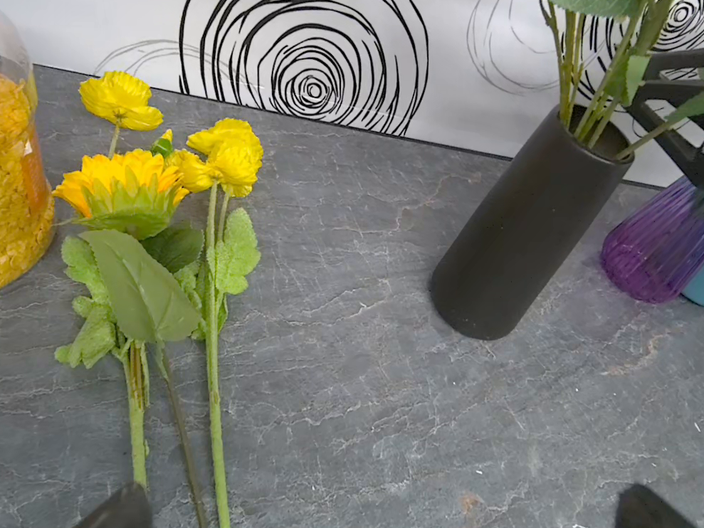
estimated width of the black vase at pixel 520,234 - 3.1 inches
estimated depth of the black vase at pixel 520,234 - 15.0 inches
